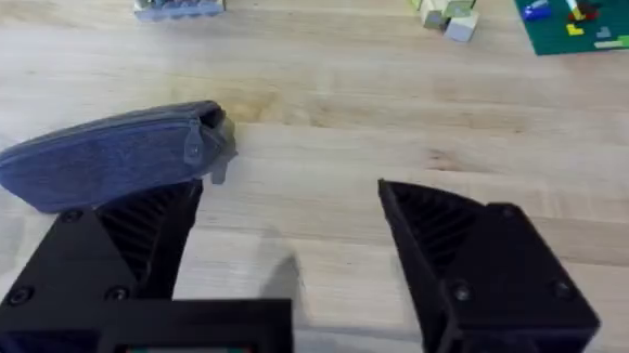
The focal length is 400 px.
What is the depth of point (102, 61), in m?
0.539
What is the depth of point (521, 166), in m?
0.447
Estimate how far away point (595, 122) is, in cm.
46.6
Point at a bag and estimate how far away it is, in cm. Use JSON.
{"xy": [108, 158], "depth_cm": 40.0}
